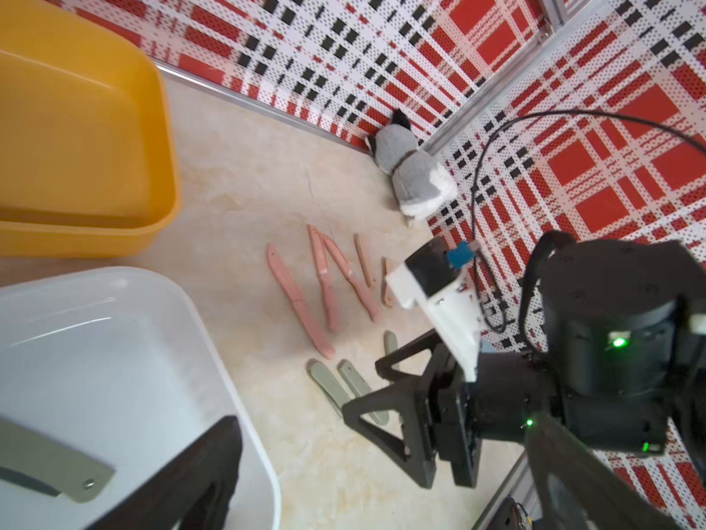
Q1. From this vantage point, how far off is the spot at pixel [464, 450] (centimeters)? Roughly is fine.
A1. 18

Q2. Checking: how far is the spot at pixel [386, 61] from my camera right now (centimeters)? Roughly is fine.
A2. 60

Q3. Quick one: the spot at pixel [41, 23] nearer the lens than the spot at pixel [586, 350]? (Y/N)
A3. N

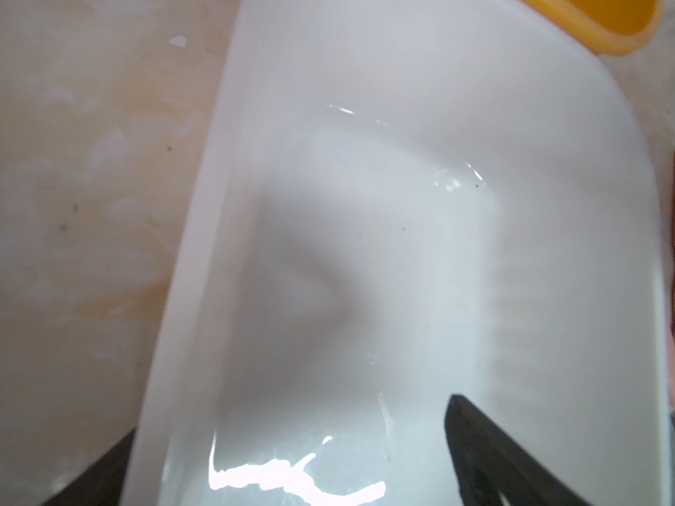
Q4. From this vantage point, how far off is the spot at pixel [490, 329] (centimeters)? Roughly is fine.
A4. 17

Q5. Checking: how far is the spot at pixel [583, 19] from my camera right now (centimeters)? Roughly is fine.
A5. 11

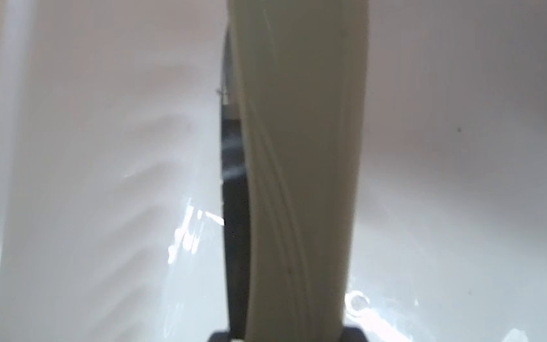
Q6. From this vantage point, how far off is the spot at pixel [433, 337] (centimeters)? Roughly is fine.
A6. 15

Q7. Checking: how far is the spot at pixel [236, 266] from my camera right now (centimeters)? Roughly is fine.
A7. 9

